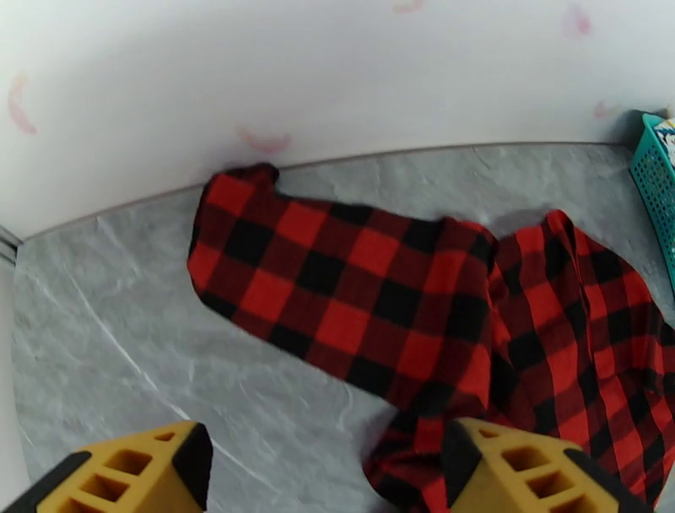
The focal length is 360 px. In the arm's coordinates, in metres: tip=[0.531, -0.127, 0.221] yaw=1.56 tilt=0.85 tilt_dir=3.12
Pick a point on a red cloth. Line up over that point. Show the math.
Red cloth: pixel (531, 330)
Where the gripper would land: (323, 410)
Gap right in the picture ≈ 0.207 m
Gap up in the picture ≈ 0.063 m
Picture right, in the arm's axes = (cos(yaw), sin(yaw)) = (cos(1.56), sin(1.56)) = (0.011, 1.000)
Picture up, in the arm's axes = (-sin(yaw), cos(yaw)) = (-1.000, 0.011)
Move = gap right * picture right + gap up * picture up = 0.207 * (0.011, 1.000) + 0.063 * (-1.000, 0.011) = (-0.061, 0.208) m
Goal = tip + move = (0.531, -0.127) + (-0.061, 0.208) = (0.470, 0.081) m
Length of the move = sqrt((-0.061)^2 + 0.208^2) = 0.217 m
Already lined up (within 0.02 m)? 0.217 >= 0.02, so no
